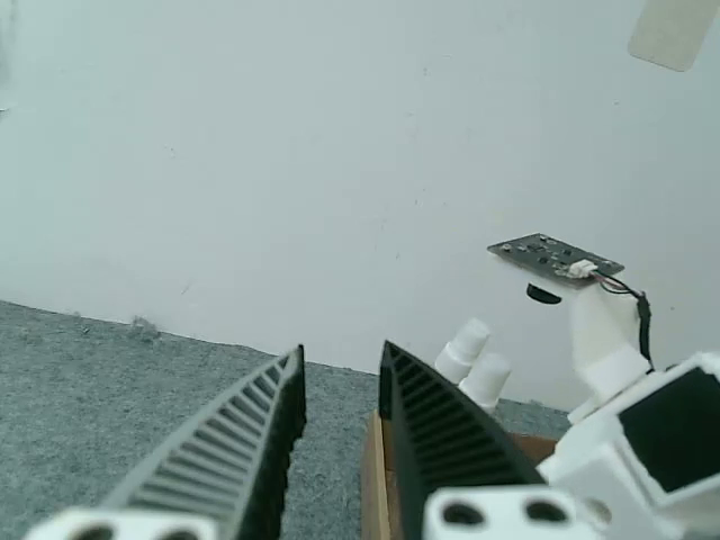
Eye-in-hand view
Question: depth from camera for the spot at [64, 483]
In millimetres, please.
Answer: 335

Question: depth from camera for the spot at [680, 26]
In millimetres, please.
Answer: 416

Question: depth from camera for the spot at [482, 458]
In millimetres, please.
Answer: 87

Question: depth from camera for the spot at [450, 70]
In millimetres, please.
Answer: 430

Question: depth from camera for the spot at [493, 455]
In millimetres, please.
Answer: 87

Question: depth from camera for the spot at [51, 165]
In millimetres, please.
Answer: 473

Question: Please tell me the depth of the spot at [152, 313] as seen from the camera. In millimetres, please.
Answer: 517

